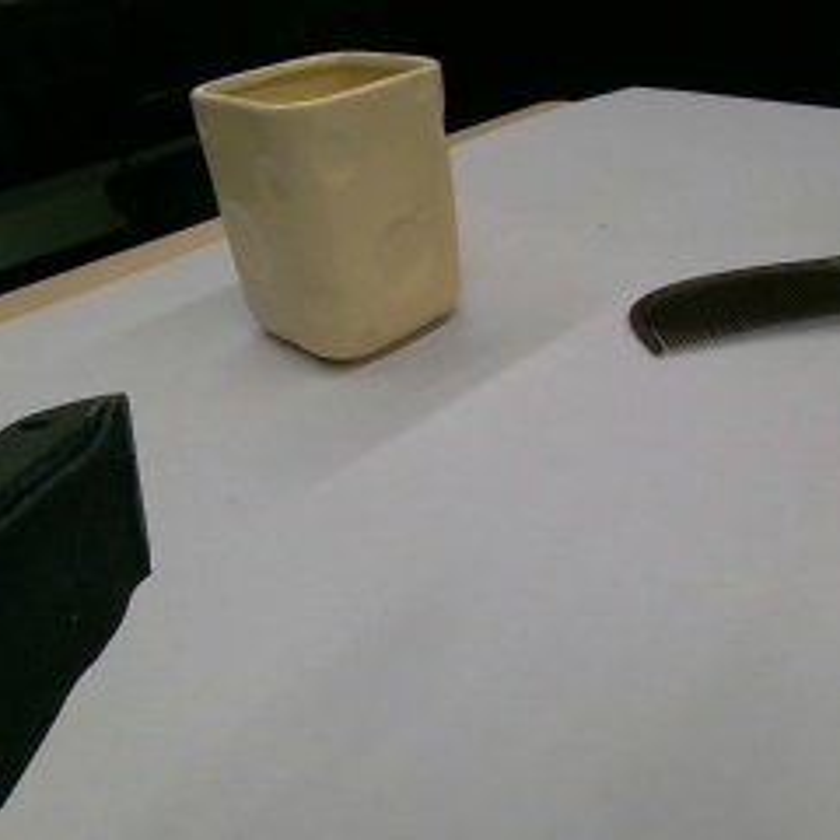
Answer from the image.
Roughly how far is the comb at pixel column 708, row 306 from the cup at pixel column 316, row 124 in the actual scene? about 18.8 cm
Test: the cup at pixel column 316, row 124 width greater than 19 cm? no
